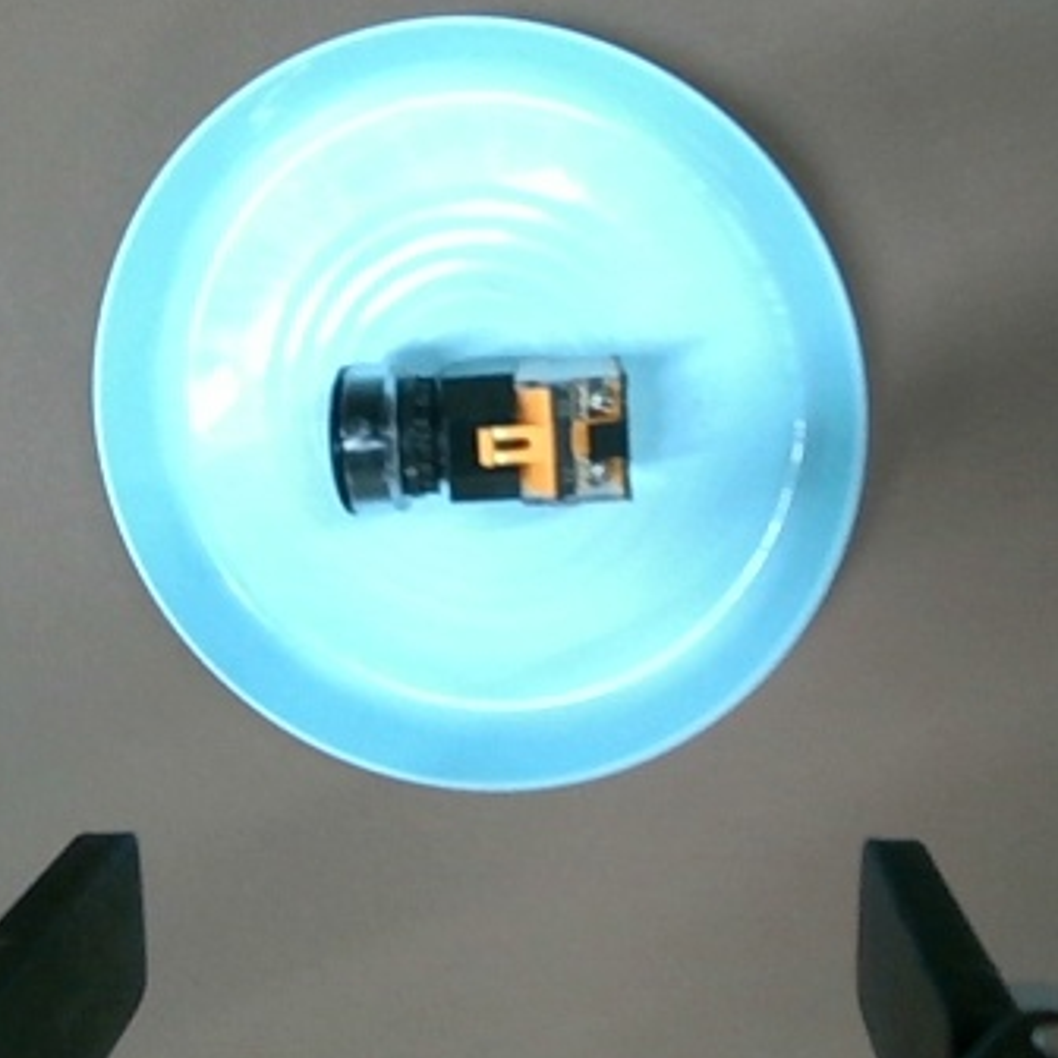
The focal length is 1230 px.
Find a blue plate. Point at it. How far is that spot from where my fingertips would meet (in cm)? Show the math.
Where the fingertips would meet: at (500, 906), depth: about 16.4 cm
Blue plate: at (429, 193), depth: about 28.8 cm
Ahead = object depth - fingertip depth = 28.8 - 16.4 = 12.4 cm
Right of the fingertips: about -2.4 cm
Down from the fingertips: about -12.2 cm
Straight-line distance = sqrt(ahead^2 + right^2 + down^2) = sqrt(12.4^2 + (-2.4)^2 + (-12.2)^2) = 17.6 cm
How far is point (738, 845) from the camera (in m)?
0.320
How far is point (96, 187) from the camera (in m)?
0.306
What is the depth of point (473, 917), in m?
0.334
